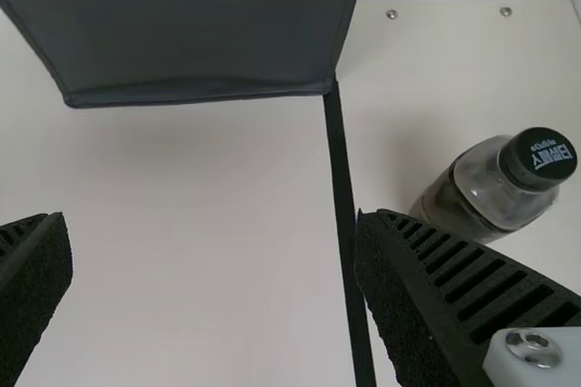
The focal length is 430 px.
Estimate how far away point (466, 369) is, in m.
0.065
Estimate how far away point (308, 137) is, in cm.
45.6
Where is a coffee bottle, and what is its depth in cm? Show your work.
Pixel: (490, 188)
Opposite edges: (464, 151), (533, 220)
Apparent size = sqrt((533 - 464)**2 + (220 - 151)**2) = 98 px
Real size ~ 6.6 cm
Depth = focal length * real size / apparent size = 430 * 6.6 / 98 = 29.0 cm
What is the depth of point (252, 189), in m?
0.435
